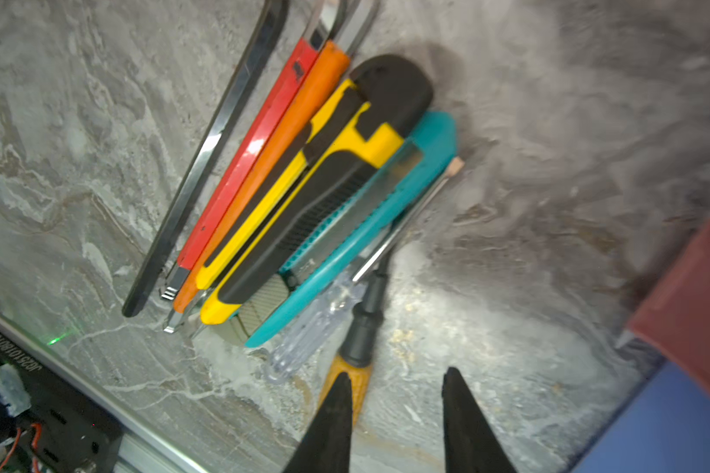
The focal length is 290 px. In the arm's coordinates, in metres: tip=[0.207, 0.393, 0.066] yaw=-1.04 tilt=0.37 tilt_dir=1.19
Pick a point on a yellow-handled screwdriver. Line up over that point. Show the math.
Yellow-handled screwdriver: pixel (352, 359)
Going straight down, the gripper lands at: (413, 311)
Gap right in the picture ≈ -0.027 m
Gap up in the picture ≈ -0.018 m
Picture right, in the arm's axes = (cos(yaw), sin(yaw)) = (cos(-1.04), sin(-1.04)) = (0.506, -0.862)
Picture up, in the arm's axes = (-sin(yaw), cos(yaw)) = (0.862, 0.506)
Move = gap right × picture right + gap up × picture up = -0.027 × (0.506, -0.862) + (-0.018) × (0.862, 0.506) = (-0.029, 0.014) m
New position = tip + move = (0.207, 0.393) + (-0.029, 0.014) = (0.178, 0.407) m
Length of the move = √((-0.029)² + 0.014²) = 0.032 m
Lined up before moving (within 0.02 m)? 0.032 ≥ 0.02, so no
